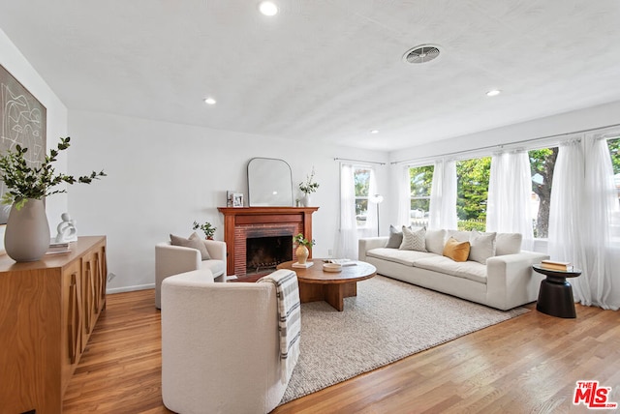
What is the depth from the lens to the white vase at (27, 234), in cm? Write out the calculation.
Opposite edges: (26, 199), (26, 262)
Real size across the view ≈ 37.2 cm
Apparent size = 262 - 199 = 63 px
Focal length ≈ 280 px
Distance from the camera = focal length * real size / apparent size = 280 * 37.2 / 63 = 165.3 cm
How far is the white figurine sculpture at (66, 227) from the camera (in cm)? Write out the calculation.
Opposite edges: (66, 212), (66, 242)
Real size across the view ≈ 26.7 cm
Apparent size = 242 - 212 = 30 px
Distance from the camera = focal length * real size / apparent size = 280 * 26.7 / 30 = 249.2 cm
